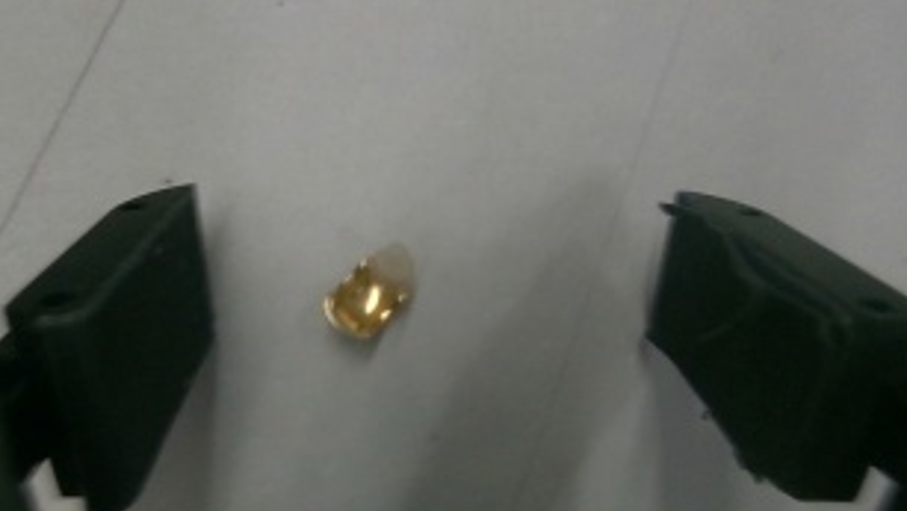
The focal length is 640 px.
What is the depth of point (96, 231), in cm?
8.2
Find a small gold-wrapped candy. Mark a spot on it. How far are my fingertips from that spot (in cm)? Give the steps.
Where the fingertips would meet: at (448, 326), depth ≈ 11.2 cm
Small gold-wrapped candy: at (364, 293), depth ≈ 9.8 cm
Ahead = object depth - fingertip depth = 9.8 - 11.2 = -1.4 cm
Right of the fingertips ≈ -1.4 cm
Down from the fingertips ≈ -0.6 cm
Straight-line distance = sqrt(ahead^2 + right^2 + down^2) = sqrt((-1.4)^2 + (-1.4)^2 + (-0.6)^2) = 2.1 cm
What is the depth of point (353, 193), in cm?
10.5
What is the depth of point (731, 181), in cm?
10.8
